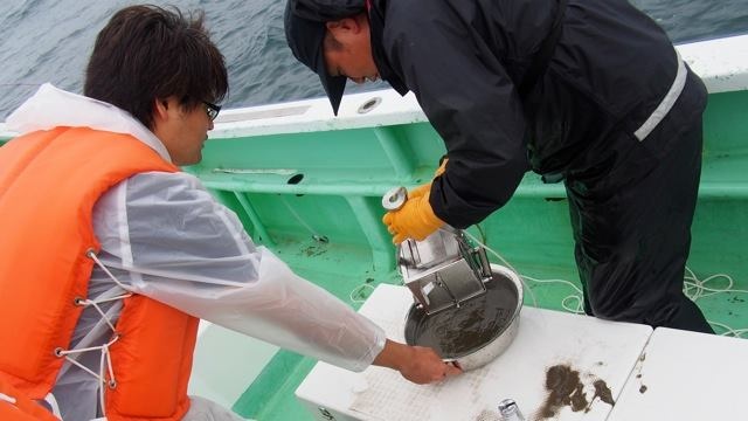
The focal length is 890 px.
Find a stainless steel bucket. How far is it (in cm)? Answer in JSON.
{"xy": [471, 323], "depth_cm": 217.7}
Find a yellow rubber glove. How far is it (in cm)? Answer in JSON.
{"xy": [413, 218], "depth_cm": 211.5}
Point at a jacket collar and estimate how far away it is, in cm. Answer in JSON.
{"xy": [78, 116], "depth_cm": 180.2}
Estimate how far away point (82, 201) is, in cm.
166.8
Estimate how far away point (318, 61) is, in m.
2.083
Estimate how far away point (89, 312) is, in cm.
172.5
